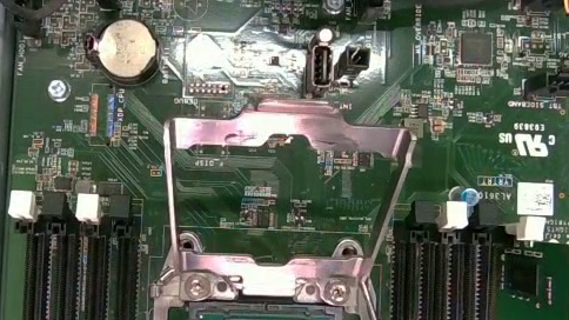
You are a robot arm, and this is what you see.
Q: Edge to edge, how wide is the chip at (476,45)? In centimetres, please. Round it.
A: Roughly 1 cm.
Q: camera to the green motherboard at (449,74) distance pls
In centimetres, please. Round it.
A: Roughly 16 cm.
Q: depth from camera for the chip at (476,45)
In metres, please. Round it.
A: Roughly 0.16 m.
